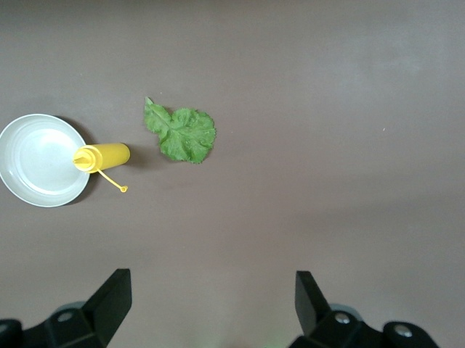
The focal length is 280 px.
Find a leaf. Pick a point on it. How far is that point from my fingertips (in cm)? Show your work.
Where the fingertips would meet: pixel (215, 277), depth ≈ 16.4 cm
Leaf: pixel (186, 132), depth ≈ 59.4 cm
Forward = object depth − fingertip depth = 59.4 − 16.4 = 43.0 cm
Right of the fingertips ≈ -9.0 cm
Down from the fingertips ≈ -15.0 cm
Total distance = √(forward² + right² + down²) = √(43.0² + (-9.0)² + (-15.0)²) = 46.4 cm
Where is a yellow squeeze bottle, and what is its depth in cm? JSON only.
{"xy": [91, 159], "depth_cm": 45.9}
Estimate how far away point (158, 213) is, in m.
0.63
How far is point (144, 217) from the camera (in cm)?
63.2
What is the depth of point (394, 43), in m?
0.57
